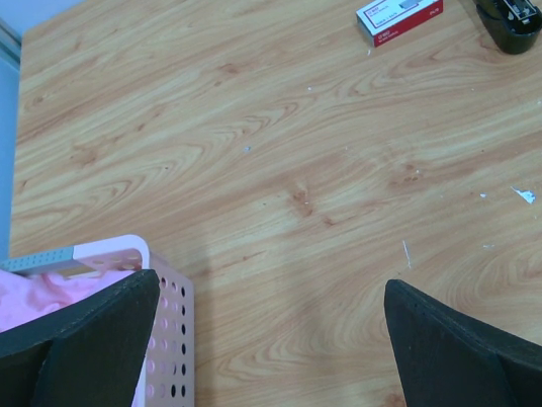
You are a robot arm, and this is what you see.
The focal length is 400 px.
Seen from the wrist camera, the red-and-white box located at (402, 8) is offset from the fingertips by 11 cm to the right.
